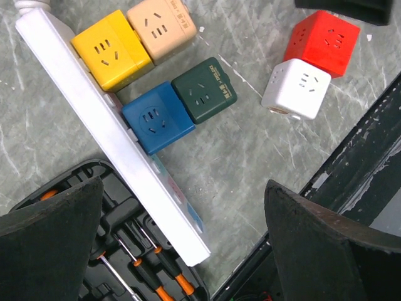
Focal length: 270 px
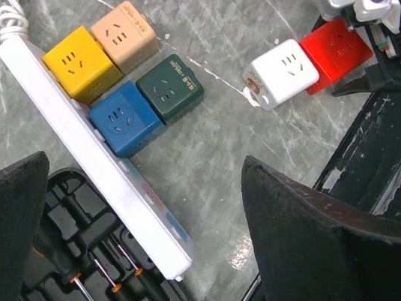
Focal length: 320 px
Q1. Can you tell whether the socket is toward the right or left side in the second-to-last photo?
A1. right

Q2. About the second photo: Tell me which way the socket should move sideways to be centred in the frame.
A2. right

